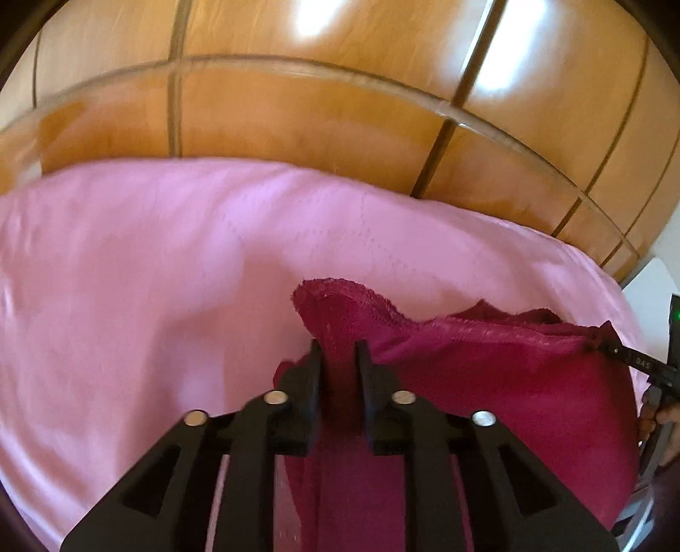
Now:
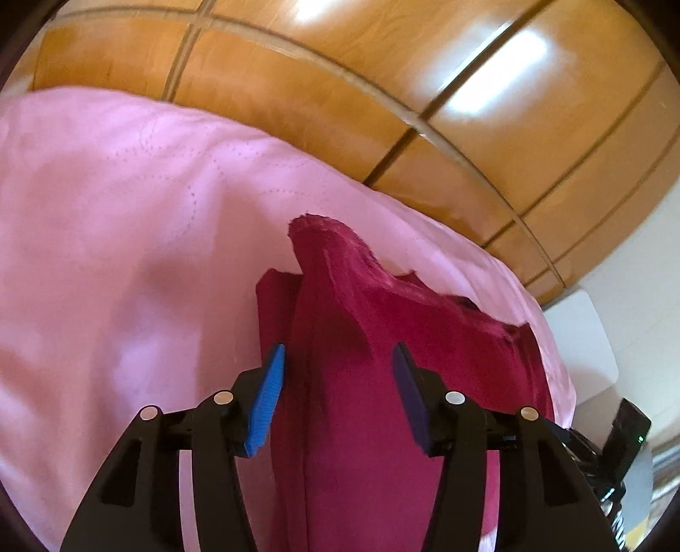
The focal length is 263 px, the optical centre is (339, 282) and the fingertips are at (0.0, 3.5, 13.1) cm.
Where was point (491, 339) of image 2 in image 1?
[573, 355]
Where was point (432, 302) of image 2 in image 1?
[500, 337]
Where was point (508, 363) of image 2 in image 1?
[592, 376]
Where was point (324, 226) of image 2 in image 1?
[326, 292]
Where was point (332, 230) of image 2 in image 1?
[338, 294]
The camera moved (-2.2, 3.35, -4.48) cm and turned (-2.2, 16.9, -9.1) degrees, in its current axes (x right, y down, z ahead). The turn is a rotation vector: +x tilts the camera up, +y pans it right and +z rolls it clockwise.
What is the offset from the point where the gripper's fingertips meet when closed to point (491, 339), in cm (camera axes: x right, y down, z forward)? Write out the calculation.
In image 1: (573, 355)
Lens distortion: too large to triangulate
Depth by eye ≈ 27.1 cm
Right of the camera ≈ 18.2 cm
Down from the camera ≈ 6.8 cm
Offset = (right, down, depth) - fingertips = (18.2, 6.8, 27.1) - (0.0, 3.5, 13.1) = (18.2, 3.3, 14.0) cm
Between the fingers? no
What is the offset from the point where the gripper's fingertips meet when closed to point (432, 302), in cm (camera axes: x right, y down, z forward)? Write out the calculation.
In image 1: (500, 337)
Lens distortion: too large to triangulate
Depth by eye ≈ 22.7 cm
Right of the camera ≈ 8.3 cm
Down from the camera ≈ 1.8 cm
Offset = (right, down, depth) - fingertips = (8.3, 1.8, 22.7) - (0.0, 3.5, 13.1) = (8.3, -1.7, 9.6) cm
Between the fingers? no
